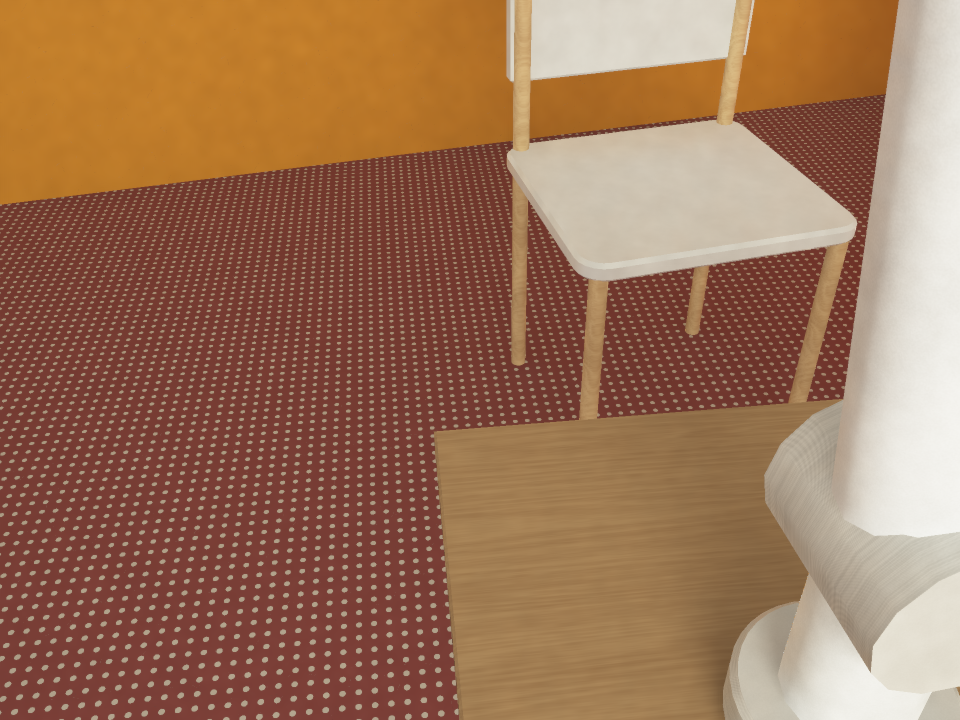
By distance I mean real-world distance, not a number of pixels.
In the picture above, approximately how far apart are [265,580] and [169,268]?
100.4 cm

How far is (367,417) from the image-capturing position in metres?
1.700

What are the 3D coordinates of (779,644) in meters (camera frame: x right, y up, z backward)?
(0.176, -0.167, -0.532)

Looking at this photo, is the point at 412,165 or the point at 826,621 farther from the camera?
the point at 412,165

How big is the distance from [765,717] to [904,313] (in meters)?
0.273

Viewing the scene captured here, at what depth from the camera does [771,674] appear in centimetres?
51.7

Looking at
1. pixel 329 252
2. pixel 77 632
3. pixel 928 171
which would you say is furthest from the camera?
pixel 329 252

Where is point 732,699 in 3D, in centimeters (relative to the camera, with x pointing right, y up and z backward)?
(14.3, -19.2, -51.2)

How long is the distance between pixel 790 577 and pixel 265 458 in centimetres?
116.4

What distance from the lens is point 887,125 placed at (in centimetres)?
30.3

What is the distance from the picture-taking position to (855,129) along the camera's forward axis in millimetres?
2703

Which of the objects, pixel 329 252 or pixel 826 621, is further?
pixel 329 252

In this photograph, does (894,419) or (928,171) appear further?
(894,419)

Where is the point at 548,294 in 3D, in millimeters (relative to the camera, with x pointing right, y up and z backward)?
(153, 146, -2022)

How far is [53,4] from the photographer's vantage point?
2.158 meters

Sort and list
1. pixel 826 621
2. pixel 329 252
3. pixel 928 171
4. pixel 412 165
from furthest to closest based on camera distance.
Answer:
pixel 412 165 > pixel 329 252 > pixel 826 621 > pixel 928 171

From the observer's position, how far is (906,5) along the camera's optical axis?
0.277m

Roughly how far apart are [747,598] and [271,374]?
1.351 metres

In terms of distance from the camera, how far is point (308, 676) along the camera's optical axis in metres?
1.266

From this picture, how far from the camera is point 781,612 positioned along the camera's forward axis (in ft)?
1.805

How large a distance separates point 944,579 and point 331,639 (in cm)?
107.8

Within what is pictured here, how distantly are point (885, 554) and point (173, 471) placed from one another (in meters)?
1.406

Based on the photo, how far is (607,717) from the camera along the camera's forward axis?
53.5 cm
